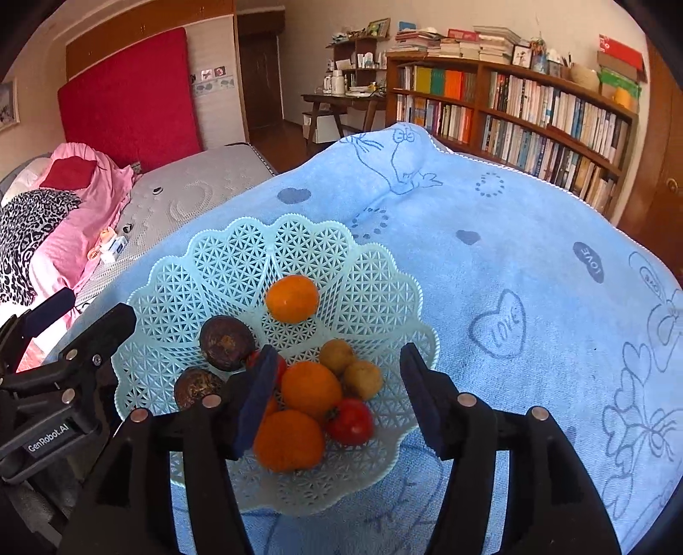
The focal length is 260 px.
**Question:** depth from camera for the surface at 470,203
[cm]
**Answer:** 34.1 cm.

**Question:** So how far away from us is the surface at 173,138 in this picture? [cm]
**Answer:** 224.6 cm.

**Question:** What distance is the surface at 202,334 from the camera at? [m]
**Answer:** 0.168 m.

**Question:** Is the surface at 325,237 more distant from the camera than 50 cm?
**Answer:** No.

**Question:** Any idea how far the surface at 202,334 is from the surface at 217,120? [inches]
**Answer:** 140.6 in.

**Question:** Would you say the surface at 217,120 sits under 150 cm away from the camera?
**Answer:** No.

